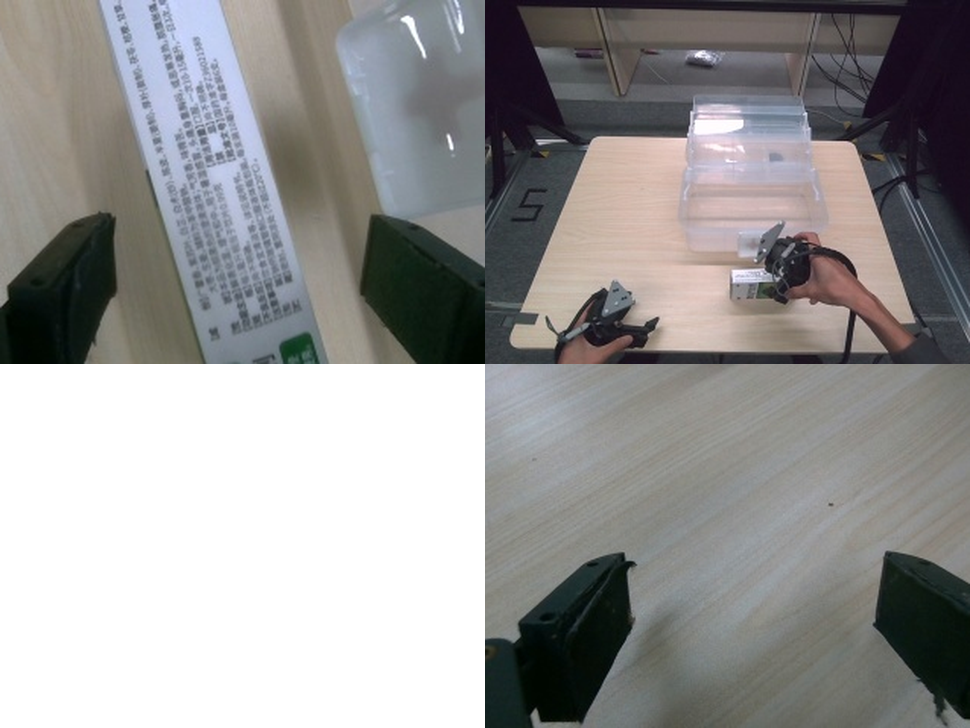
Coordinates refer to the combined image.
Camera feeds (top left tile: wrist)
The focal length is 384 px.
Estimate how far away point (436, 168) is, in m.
0.12
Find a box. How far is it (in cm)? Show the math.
Location: (218, 218)
Opposite edges: (166, 227), (277, 194)
Span in pixels = sqrt((277 - 166)**2 + (227 - 194)**2) = 116 px
True span ~ 2.6 cm
Depth = focal length * true span / span in pixels = 384 * 2.6 / 116 = 8.6 cm
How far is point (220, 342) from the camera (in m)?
0.08
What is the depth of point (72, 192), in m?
0.17
